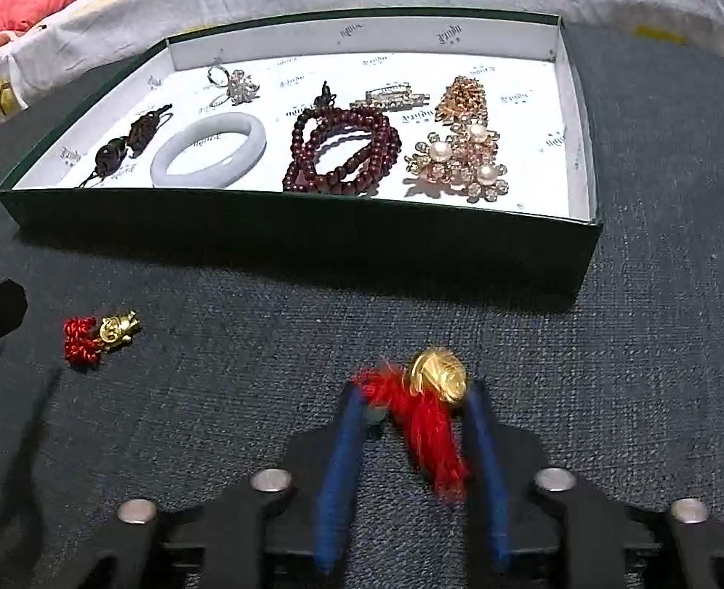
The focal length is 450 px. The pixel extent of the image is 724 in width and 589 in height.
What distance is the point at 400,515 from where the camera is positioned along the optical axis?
0.363 ft

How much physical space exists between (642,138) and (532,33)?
108 mm

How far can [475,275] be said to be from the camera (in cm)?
14.9

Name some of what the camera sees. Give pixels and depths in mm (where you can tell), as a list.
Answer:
- dark green tray [299, 230]: 156 mm
- dark red bead bracelet [343, 154]
- red tassel [432, 403]: 122 mm
- white bangle [208, 150]

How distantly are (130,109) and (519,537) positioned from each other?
0.38 metres

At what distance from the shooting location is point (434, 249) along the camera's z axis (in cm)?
14.4

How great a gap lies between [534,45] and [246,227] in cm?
22.9

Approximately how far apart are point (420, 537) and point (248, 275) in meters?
0.12

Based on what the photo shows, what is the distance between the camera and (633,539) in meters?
0.06

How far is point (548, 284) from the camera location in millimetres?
143

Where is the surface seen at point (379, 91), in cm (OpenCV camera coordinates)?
(0.8, -11.8, 24.3)

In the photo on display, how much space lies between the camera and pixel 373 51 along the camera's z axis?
29.2cm

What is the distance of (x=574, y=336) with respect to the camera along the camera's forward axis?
0.14 meters

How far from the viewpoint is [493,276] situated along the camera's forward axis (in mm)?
147

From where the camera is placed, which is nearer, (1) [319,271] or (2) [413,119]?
(1) [319,271]

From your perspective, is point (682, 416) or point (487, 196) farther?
point (487, 196)

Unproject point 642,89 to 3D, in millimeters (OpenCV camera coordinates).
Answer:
(191, -144, 243)

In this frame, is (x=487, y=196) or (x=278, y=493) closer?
(x=278, y=493)
